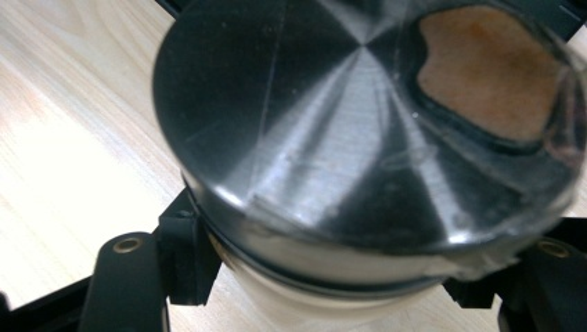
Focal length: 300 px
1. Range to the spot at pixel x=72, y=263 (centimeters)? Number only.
21
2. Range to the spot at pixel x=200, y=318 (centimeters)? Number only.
22
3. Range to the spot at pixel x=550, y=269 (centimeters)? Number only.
6
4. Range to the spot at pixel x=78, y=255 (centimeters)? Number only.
21
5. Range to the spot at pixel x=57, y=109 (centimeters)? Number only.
23
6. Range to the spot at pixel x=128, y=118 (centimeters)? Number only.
23
